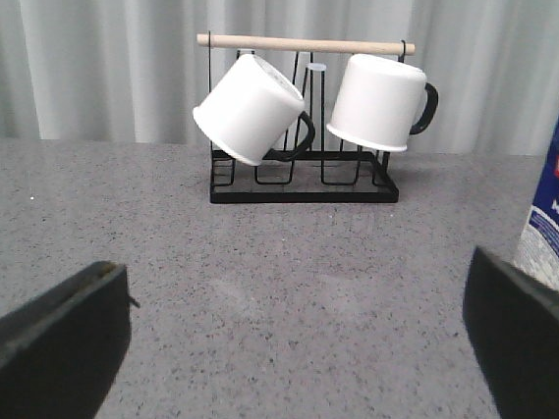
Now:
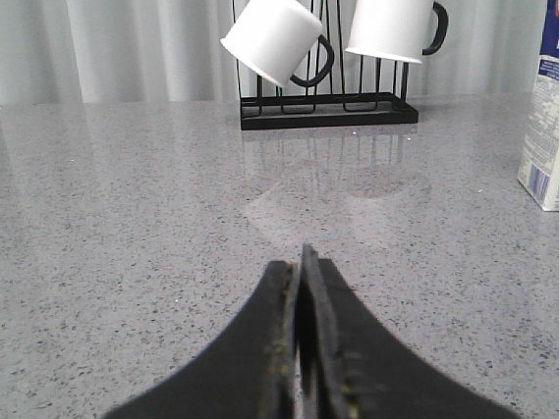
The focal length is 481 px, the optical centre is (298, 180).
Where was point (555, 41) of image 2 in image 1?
[550, 200]
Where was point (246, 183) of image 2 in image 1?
[205, 306]
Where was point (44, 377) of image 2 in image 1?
out of view
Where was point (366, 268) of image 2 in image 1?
out of view
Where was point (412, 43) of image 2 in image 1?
[396, 133]
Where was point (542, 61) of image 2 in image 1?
[534, 212]
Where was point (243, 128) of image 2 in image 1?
[212, 199]
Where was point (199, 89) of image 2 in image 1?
[170, 129]
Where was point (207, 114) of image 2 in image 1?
[176, 168]
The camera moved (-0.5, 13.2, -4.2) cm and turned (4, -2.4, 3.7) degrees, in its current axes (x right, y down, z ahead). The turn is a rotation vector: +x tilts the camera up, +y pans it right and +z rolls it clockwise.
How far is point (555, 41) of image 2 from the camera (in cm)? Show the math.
Match in image 1: (550, 200)
Lens distortion: small
Without the rotation = (550, 200) rotated by (-4, 2.4, -3.7) degrees = (579, 217)
Parallax in y = 217 - 41 = 176 px
Pixels from centre = 217 - 180 = 37 px
Depth = (focal length * move down - pixels from centre * move ahead) / parallax = (481 * 13.2 - 37 * (-4.2)) / 176 = (6349.2 - (-155.4)) / 176 = 6504.6 / 176 = 37.0 cm
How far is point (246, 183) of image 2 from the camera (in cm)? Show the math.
Match in image 1: (205, 306)
Lens distortion: small
Without the rotation = (205, 306) rotated by (-4, 2.4, -3.7) degrees = (233, 347)
Parallax in y = 347 - 183 = 164 px
Pixels from centre = 347 - 180 = 167 px
Depth = (focal length * move down - pixels from centre * move ahead) / parallax = (481 * 13.2 - 167 * (-4.2)) / 164 = (6349.2 - (-701.4)) / 164 = 7050.6 / 164 = 43.0 cm
